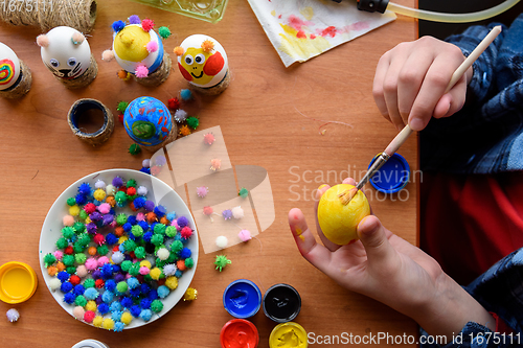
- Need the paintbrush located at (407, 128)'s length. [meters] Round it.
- Somewhere around 0.19 m.
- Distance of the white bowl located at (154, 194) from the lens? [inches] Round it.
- About 16 in from the camera.
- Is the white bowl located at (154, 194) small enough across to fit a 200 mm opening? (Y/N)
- Y
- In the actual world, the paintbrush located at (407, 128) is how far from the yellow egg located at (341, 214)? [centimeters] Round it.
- Looks like 9 cm.
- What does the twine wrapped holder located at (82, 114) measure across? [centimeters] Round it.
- I'd put it at 5 cm.
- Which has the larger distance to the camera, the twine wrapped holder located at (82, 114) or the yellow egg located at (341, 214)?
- The twine wrapped holder is more distant.
